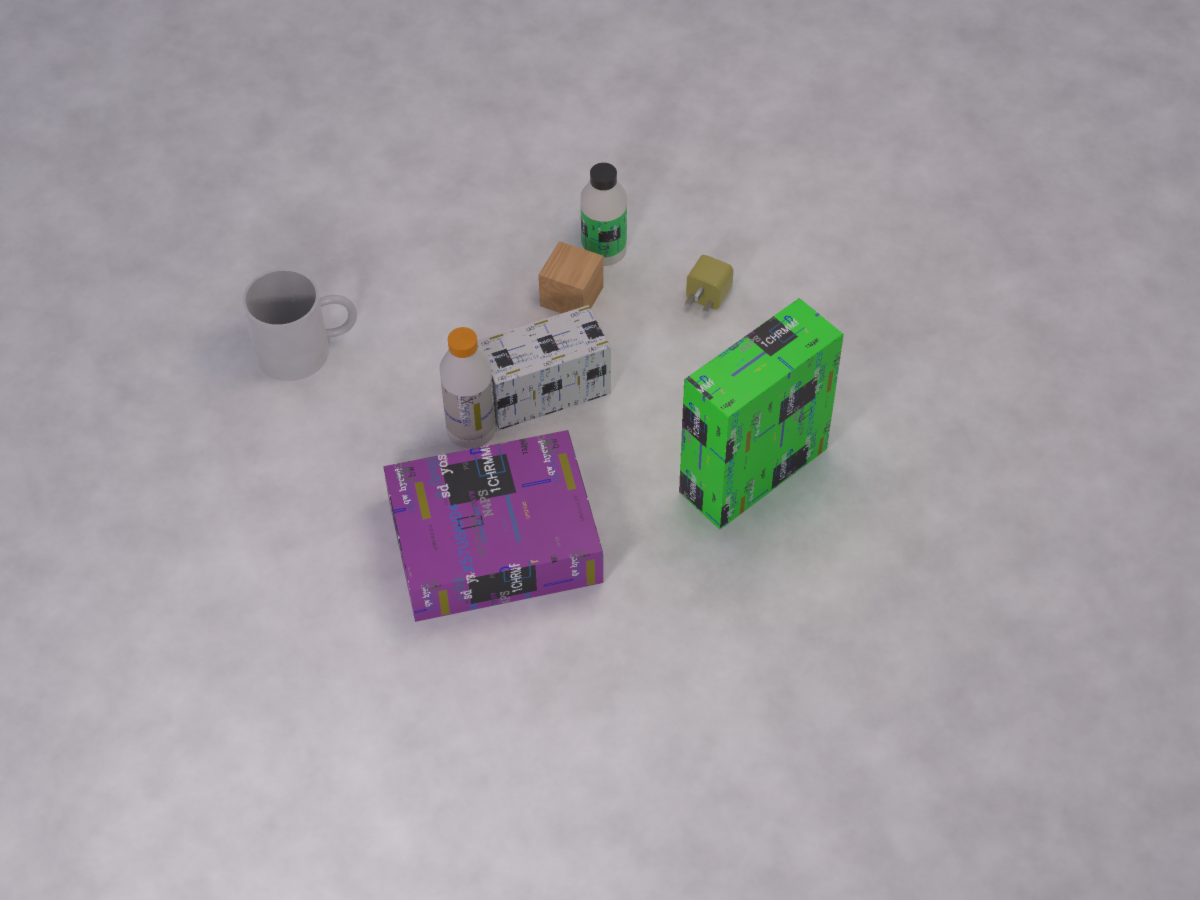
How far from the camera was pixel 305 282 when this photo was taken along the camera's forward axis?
7.091ft

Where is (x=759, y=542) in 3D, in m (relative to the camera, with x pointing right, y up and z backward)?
(0.164, -0.095, -2.060)

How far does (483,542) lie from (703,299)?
0.42m

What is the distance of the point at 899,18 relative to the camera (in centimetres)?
251.9

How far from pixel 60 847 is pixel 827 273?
103.5cm

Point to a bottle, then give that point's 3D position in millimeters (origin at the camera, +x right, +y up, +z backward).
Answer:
(467, 391), at (-136, 60, -2052)

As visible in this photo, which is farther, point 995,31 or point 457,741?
point 995,31

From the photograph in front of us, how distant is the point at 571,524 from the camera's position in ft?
6.57

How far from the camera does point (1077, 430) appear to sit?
84.29 inches

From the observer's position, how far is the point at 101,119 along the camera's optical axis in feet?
7.95

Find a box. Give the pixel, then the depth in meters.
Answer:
[493, 525], 2.003 meters

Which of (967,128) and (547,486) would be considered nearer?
(547,486)

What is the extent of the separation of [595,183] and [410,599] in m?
0.51

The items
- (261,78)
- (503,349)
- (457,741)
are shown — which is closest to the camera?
(457,741)

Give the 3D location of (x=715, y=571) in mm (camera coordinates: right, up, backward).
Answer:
(118, -124, -2040)

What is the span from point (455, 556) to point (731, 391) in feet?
1.05

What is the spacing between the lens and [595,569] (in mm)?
2008

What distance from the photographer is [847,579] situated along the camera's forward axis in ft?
6.67

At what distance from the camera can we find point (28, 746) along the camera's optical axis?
1.93m
